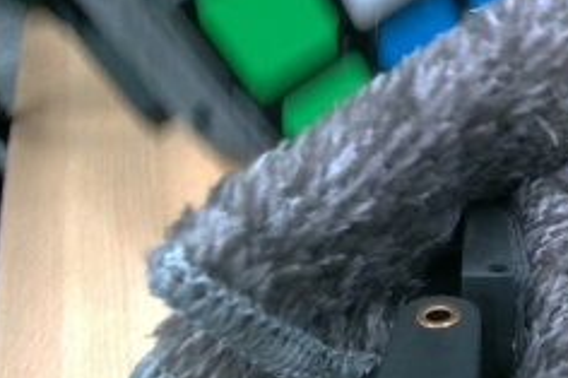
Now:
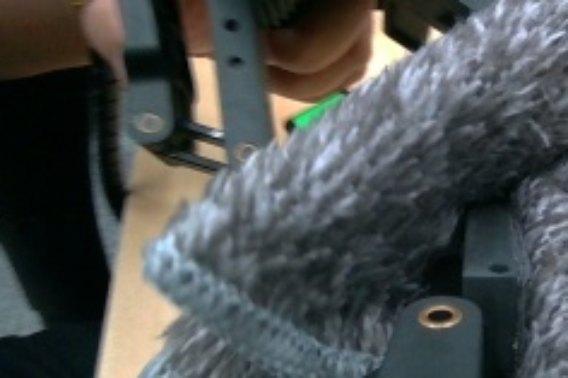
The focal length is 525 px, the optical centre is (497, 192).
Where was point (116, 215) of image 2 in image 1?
[3, 142]
